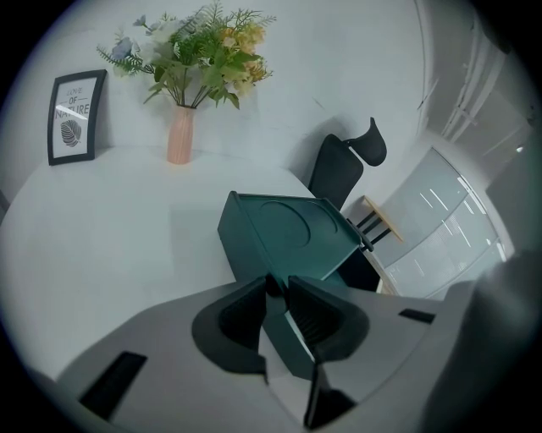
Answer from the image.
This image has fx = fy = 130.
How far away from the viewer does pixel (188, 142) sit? Its depth is about 236 mm.
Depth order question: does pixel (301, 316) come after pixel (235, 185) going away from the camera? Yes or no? No.
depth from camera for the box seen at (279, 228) Close to 159 mm.
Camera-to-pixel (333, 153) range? I'd say 521 mm.
